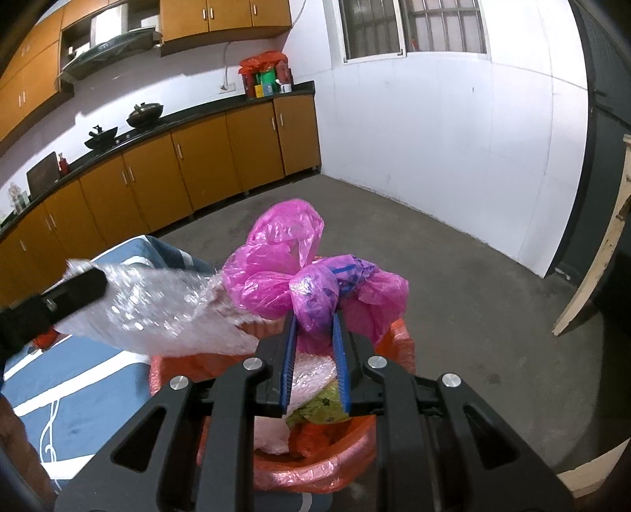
Input: Tell me how far into the scene the green-yellow wrapper seen at <320, 406> sits, measured from the camera. A rough figure will do.
Output: 314 mm
Input: How far into the scene is the spot at pixel <362, 57>, counting from the camera? A rough figure will do.
Output: 1315 mm
Input: How far apart, point to point, are the crumpled pink plastic bag seen at <300, 272> and the green-yellow wrapper seen at <320, 406>? A rough figure will do.
Output: 284 mm
Input: i need the depth for the crumpled pink plastic bag seen at <300, 272>
A rough figure will do.
Output: 126 mm
